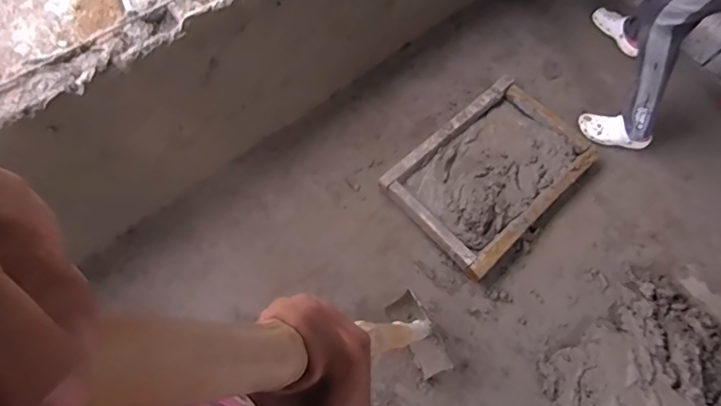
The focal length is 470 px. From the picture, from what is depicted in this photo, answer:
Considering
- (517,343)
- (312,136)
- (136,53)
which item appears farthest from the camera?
(312,136)

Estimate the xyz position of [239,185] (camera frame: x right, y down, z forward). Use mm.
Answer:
(-396, -57, 1545)

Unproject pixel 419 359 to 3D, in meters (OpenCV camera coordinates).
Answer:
(0.178, 0.473, 1.422)

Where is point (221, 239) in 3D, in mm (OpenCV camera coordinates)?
(-452, 118, 1531)

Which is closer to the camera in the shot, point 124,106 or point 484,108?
point 124,106

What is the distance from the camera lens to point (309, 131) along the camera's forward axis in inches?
67.80

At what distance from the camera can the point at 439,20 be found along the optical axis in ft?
6.490

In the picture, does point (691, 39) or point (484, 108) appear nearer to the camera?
point (484, 108)

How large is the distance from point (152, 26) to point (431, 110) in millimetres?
1081

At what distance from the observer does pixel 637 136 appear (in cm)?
178.0

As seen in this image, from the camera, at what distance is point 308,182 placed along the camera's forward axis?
1630 mm

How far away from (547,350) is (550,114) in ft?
2.887

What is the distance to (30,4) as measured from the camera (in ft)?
6.996

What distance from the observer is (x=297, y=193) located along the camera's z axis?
1604mm

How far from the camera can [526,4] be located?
227.5 centimetres

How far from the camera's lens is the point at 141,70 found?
1.061 m

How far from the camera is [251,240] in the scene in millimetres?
1548

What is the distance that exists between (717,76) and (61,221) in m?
2.492

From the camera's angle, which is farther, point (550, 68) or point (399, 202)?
point (550, 68)

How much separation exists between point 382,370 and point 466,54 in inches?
51.41

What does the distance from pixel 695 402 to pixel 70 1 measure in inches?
115.43

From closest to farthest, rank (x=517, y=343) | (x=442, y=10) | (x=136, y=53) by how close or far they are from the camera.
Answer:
(x=136, y=53) < (x=517, y=343) < (x=442, y=10)

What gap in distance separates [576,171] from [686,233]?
1.483ft
